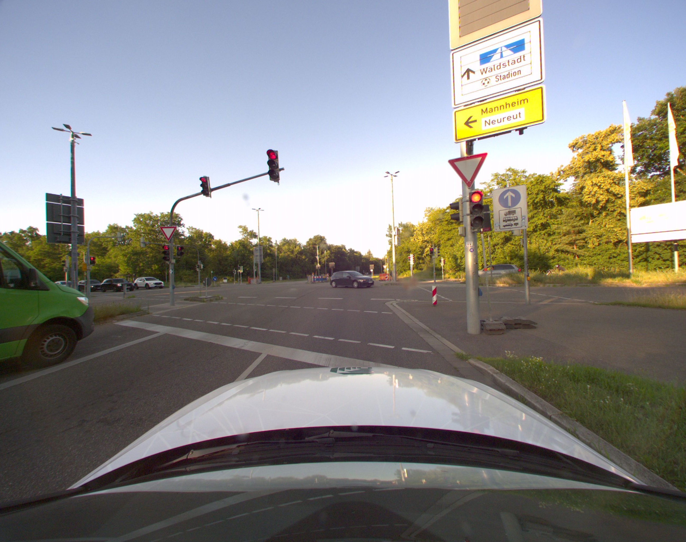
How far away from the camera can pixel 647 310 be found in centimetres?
742

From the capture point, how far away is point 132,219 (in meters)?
65.7

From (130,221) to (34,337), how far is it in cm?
8222

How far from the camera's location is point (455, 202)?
6274 mm

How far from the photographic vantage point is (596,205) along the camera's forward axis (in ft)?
112

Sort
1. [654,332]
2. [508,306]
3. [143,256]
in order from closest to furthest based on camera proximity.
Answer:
[654,332] → [508,306] → [143,256]

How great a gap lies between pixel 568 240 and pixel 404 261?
1210 inches

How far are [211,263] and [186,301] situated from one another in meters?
57.4

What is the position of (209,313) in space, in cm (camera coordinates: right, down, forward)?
(-543, 169, 1004)

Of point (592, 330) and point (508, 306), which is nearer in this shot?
point (592, 330)

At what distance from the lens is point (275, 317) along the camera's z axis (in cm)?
854

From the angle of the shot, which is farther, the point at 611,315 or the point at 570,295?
the point at 570,295

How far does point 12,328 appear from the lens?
3.83m

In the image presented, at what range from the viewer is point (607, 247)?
31.4 metres

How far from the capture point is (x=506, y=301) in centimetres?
1091

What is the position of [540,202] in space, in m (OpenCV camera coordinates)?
(31.22, -10.68, 41.62)

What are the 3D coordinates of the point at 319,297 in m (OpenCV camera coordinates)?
(-1.65, 1.60, 14.66)

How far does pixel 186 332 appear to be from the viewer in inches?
260

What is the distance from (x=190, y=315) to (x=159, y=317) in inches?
37.4

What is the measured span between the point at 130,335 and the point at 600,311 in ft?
43.4

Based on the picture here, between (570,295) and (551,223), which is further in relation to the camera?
(551,223)

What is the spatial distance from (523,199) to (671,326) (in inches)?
166

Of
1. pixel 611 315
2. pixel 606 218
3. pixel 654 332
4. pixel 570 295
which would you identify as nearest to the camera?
pixel 654 332
